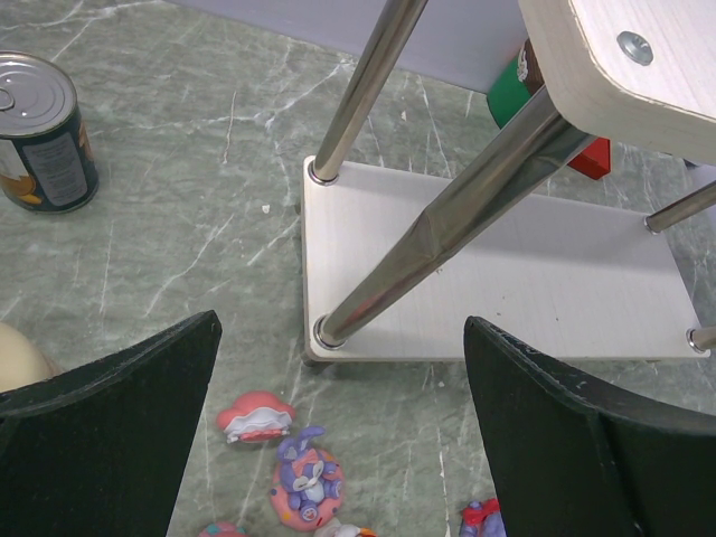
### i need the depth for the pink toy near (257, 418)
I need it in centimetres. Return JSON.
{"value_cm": 32.1}

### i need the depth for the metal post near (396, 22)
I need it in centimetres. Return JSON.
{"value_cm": 27.5}

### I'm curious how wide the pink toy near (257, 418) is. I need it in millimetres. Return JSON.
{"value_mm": 36}

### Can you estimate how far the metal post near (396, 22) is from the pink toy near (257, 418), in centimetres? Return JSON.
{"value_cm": 28.7}

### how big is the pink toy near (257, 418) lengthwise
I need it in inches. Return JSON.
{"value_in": 2.3}

